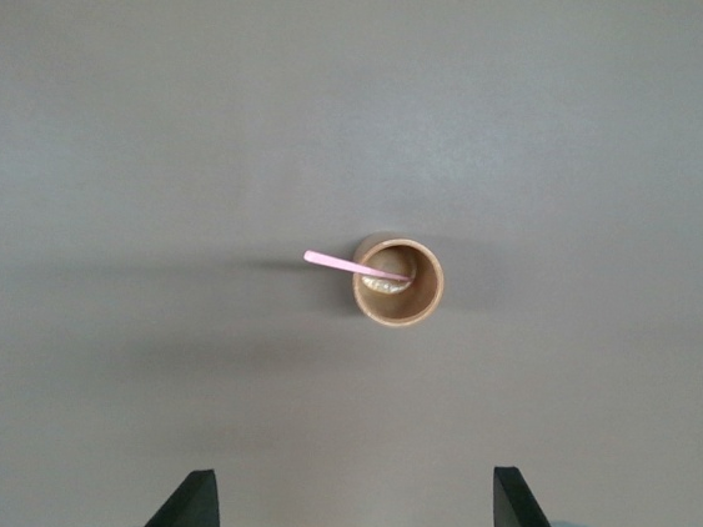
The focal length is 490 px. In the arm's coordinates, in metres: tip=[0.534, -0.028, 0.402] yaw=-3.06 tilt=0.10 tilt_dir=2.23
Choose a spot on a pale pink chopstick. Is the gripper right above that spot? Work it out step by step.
Pale pink chopstick: at (346, 265)
Going straight down, the gripper lands at: (356, 286)
Offset right in the image ≈ -0.008 m
Offset up in the image ≈ 0.043 m
Image right, in the arm's axes = (cos(yaw), sin(yaw)) = (cos(-3.06), sin(-3.06)) = (-0.997, -0.082)
Image up, in the arm's axes = (-sin(yaw), cos(yaw)) = (0.082, -0.997)
Move = offset right * image right + offset up * image up = -0.008 * (-0.997, -0.082) + 0.043 * (0.082, -0.997) = (0.012, -0.042) m
Goal = tip + move = (0.534, -0.028) + (0.012, -0.042) = (0.546, -0.070) m
Distance to move = sqrt(0.012^2 + (-0.042)^2) = 0.044 m
Lined up (within 0.02 m)? 0.044 >= 0.02, so no
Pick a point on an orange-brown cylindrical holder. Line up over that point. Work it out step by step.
Orange-brown cylindrical holder: at (400, 280)
Going straight down, the gripper lands at: (356, 286)
Offset right in the image ≈ 0.047 m
Offset up in the image ≈ 0.010 m
Image right, in the arm's axes = (cos(yaw), sin(yaw)) = (cos(-3.06), sin(-3.06)) = (-0.997, -0.082)
Image up, in the arm's axes = (-sin(yaw), cos(yaw)) = (0.082, -0.997)
Move = offset right * image right + offset up * image up = 0.047 * (-0.997, -0.082) + 0.010 * (0.082, -0.997) = (-0.046, -0.014) m
Goal = tip + move = (0.534, -0.028) + (-0.046, -0.014) = (0.488, -0.042) m
Distance to move = sqrt((-0.046)^2 + (-0.014)^2) = 0.048 m
Lined up before moving (within 0.02 m)? 0.048 >= 0.02, so no
